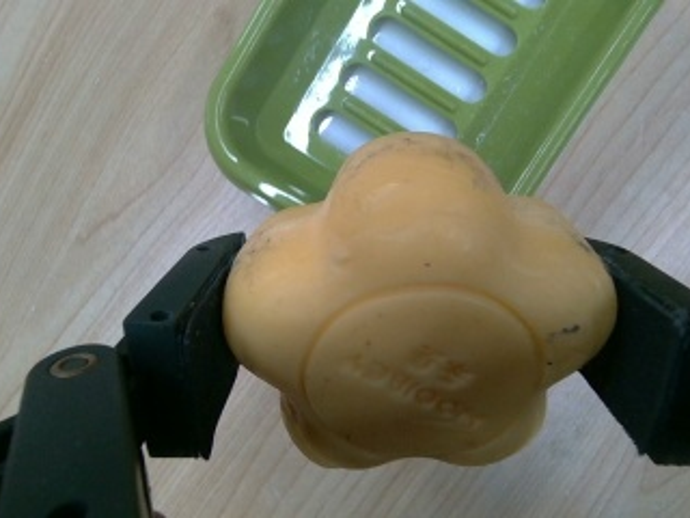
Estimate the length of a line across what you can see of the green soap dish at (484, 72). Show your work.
True span ≈ 10.3 cm
Edge pixels: (208, 104), (589, 104)
Span in the image = 589 − 208 = 381 px
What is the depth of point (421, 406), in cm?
6.3
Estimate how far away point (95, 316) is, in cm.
17.0
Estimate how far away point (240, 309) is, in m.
0.065
